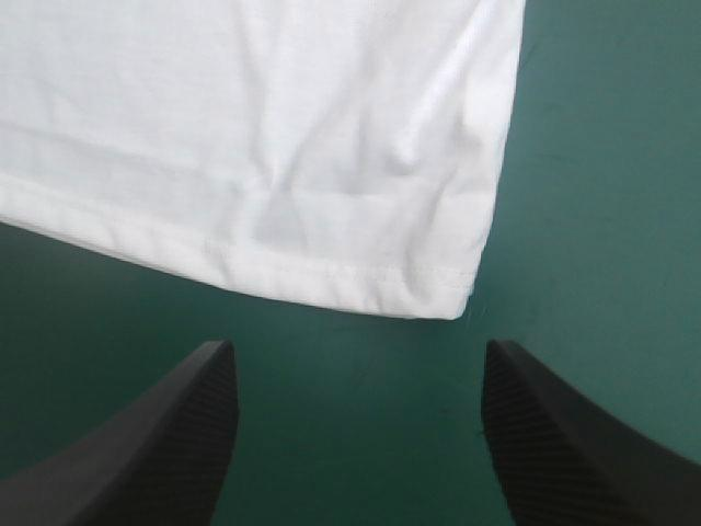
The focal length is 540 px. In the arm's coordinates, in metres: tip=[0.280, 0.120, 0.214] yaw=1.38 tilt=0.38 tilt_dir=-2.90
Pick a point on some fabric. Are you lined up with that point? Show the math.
Fabric: pixel (292, 150)
Where the gripper would land: (398, 303)
Offset right in the image: about -0.050 m
Offset up in the image: about 0.071 m
Image right, in the arm's axes = (cos(yaw), sin(yaw)) = (cos(1.38), sin(1.38)) = (0.190, 0.982)
Image up, in the arm's axes = (-sin(yaw), cos(yaw)) = (-0.982, 0.190)
Move = offset right * image right + offset up * image up = -0.050 * (0.190, 0.982) + 0.071 * (-0.982, 0.190) = (-0.079, -0.036) m
New position = tip + move = (0.280, 0.120) + (-0.079, -0.036) = (0.201, 0.084) m
Distance to move = sqrt((-0.079)^2 + (-0.036)^2) = 0.087 m
Lined up (within 0.02 m)? 0.087 >= 0.02, so no
